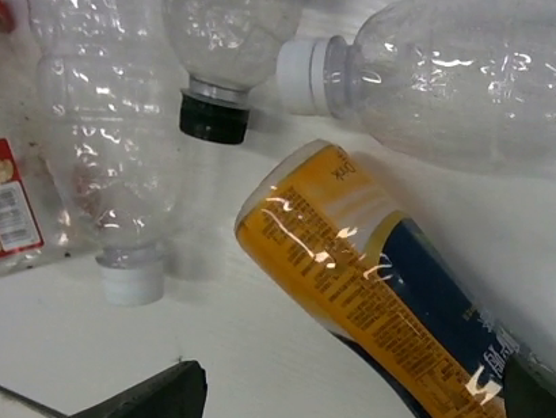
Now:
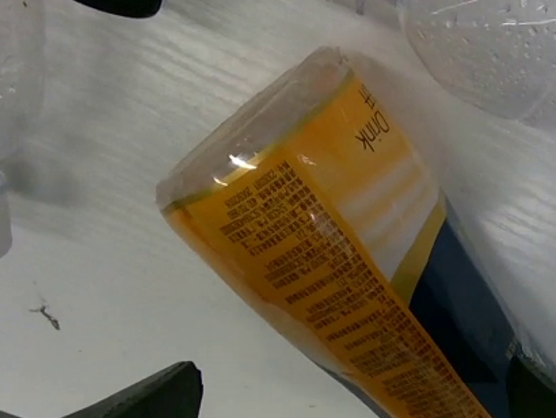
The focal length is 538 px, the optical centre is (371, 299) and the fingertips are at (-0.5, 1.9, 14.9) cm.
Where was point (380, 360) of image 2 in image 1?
[365, 314]
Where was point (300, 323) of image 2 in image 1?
[311, 289]
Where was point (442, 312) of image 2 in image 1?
[403, 279]
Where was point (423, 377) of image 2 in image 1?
[397, 326]
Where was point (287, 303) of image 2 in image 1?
[302, 276]
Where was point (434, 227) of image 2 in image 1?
[390, 223]
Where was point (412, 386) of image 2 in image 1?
[392, 335]
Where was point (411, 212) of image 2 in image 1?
[371, 213]
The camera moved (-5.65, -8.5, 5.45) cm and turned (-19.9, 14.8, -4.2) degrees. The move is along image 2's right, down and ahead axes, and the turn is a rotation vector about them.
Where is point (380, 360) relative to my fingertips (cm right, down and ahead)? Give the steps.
Match in image 1: (365, 314)
Lens distortion: small
Without the rotation = (365, 314) rotated by (19.9, -14.8, 4.2) degrees = (223, 111)
Disparity in y = 111 - 360 = -249 px
Pixels from centre = 111 - 299 = -188 px
Depth = (focal length × move down - pixels from centre × move ahead) / disparity = (538 × (-8.5) - (-188) × 5.45) / (-249) = (-4573 - (-1024.6)) / (-249) = -3548.4 / (-249) = 14.3 cm
Right of the camera = (x - centre x) × depth / focal length = (380 - 371) × 14.3 / 538 = 0.2 cm
Down from the camera = (y - centre y) × depth / focal length = (360 - 299) × 14.3 / 538 = 1.6 cm
From the fingertips = (right, down, depth) - fingertips = (0.2, 1.6, 14.3) - (-0.5, 1.9, 14.9) = (0.7, -0.3, -0.6) cm
Is that point where the fingertips would close? yes
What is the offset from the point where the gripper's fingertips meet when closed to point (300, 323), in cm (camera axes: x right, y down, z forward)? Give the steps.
Match in image 1: (311, 289)
Lens distortion: small
Without the rotation = (311, 289) rotated by (19.9, -14.8, 4.2) degrees = (159, 73)
Disparity in y = 73 - 323 = -250 px
Pixels from centre = 73 - 299 = -226 px
Depth = (focal length × move down - pixels from centre × move ahead) / disparity = (538 × (-8.5) - (-226) × 5.45) / (-250) = (-4573 - (-1231.7)) / (-250) = -3341.3 / (-250) = 13.4 cm
Right of the camera = (x - centre x) × depth / focal length = (300 - 371) × 13.4 / 538 = -1.8 cm
Down from the camera = (y - centre y) × depth / focal length = (323 - 299) × 13.4 / 538 = 0.6 cm
From the fingertips = (right, down, depth) - fingertips = (-1.8, 0.6, 13.4) - (-0.5, 1.9, 14.9) = (-1.3, -1.3, -1.5) cm
Is that point where the fingertips would close? no
